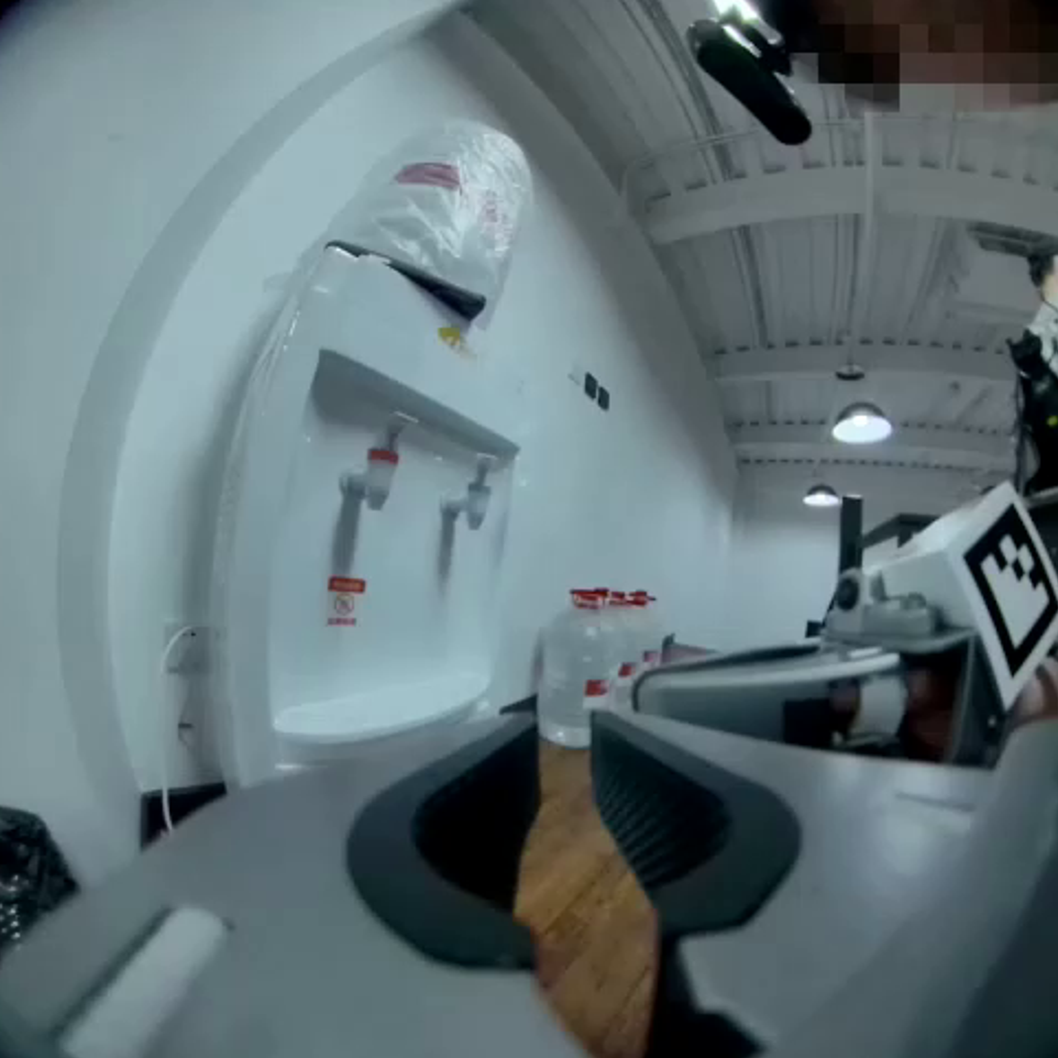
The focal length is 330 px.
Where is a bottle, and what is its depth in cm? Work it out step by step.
Location: (581, 656)
Endpoints: (543, 664), (611, 672)
Size in pixels = √((611 - 543)² + (672 - 664)²) = 68 px
True size ≈ 21.3 cm
Distance = focal length · true size / size in pixels = 330 · 21.3 / 68 = 103.4 cm
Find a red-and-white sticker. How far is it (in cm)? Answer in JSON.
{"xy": [346, 590], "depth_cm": 25.9}
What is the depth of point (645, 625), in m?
1.226
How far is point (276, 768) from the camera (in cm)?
18.2
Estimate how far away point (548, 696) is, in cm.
100.7
